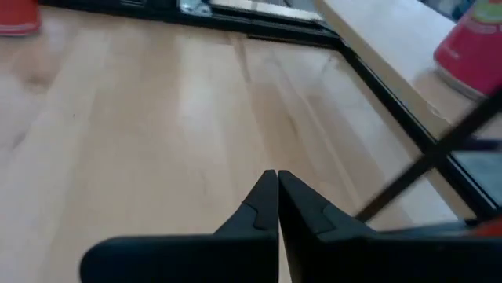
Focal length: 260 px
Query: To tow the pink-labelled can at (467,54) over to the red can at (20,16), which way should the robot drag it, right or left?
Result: left
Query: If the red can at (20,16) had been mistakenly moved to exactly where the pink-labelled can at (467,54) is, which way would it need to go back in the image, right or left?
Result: left
